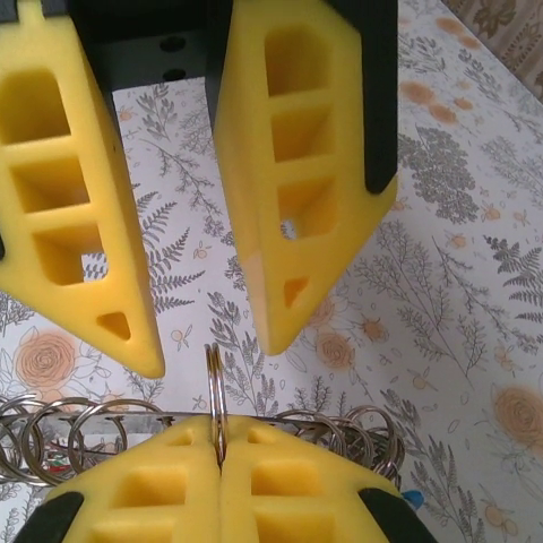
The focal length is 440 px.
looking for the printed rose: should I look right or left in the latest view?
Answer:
right
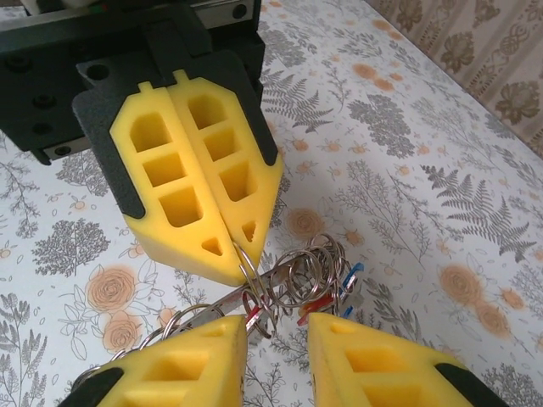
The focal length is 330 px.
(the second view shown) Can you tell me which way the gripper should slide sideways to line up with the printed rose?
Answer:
left
